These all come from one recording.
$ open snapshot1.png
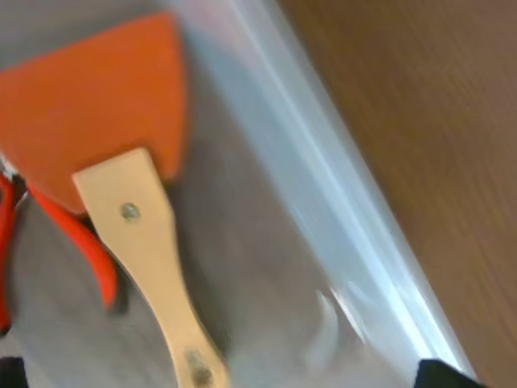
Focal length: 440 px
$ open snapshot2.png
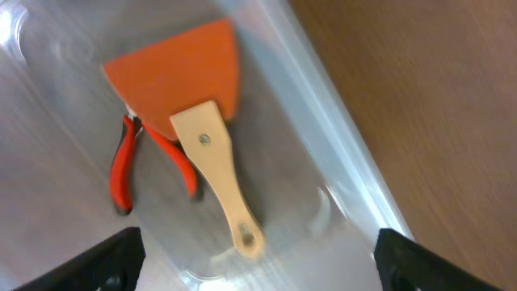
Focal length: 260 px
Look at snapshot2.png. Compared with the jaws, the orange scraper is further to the left in the image.
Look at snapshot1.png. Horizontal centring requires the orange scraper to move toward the right.
